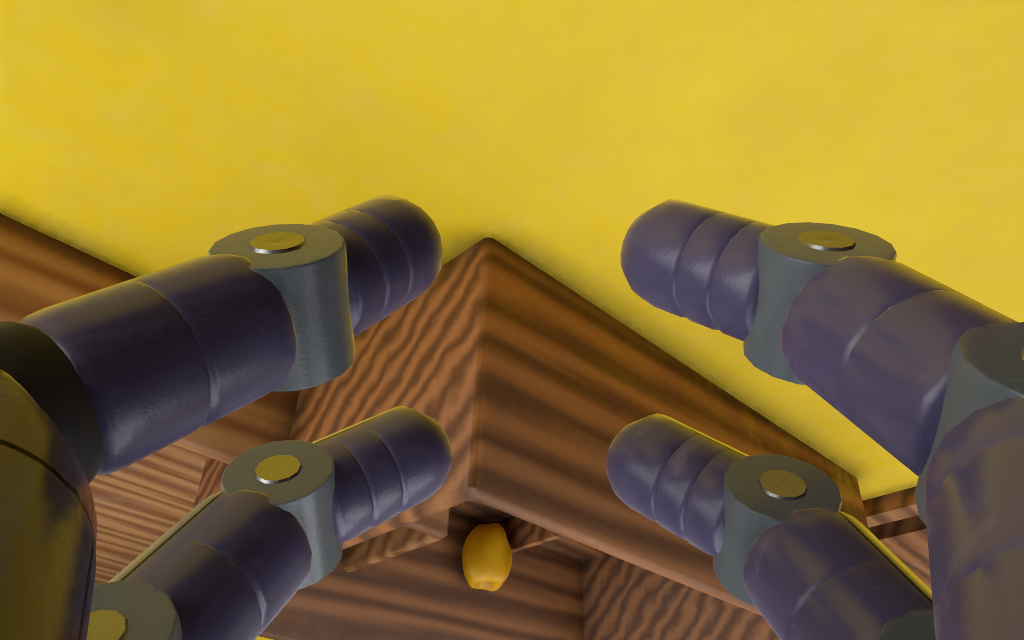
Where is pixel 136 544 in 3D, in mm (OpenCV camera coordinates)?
(-794, 475, 1695)

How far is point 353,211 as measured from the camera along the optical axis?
13.3 cm

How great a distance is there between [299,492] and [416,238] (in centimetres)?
4.7

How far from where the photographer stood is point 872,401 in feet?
0.318

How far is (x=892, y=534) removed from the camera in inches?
65.61

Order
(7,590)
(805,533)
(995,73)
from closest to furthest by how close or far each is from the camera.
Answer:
(7,590)
(805,533)
(995,73)

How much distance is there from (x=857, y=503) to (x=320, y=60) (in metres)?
1.077

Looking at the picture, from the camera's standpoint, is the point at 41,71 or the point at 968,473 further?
the point at 41,71

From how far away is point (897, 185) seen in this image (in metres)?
0.795

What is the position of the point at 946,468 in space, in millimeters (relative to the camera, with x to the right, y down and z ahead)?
(42, 14, 78)

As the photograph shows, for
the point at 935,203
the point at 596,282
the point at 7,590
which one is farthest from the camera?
the point at 596,282

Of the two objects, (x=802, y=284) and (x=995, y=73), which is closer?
(x=802, y=284)

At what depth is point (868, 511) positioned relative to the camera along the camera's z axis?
140.6 centimetres

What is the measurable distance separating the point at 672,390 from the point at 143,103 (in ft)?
2.220

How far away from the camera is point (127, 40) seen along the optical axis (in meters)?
0.687

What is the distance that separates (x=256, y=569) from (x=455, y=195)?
723 mm

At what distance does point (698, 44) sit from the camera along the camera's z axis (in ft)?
2.201

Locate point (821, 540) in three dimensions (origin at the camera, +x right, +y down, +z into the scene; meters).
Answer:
(0.048, 0.034, 0.124)

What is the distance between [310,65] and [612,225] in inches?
13.60

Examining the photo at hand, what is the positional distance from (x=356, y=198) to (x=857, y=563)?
0.765 metres

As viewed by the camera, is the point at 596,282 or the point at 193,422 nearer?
the point at 193,422

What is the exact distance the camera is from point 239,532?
0.413 feet

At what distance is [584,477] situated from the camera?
82.0 centimetres
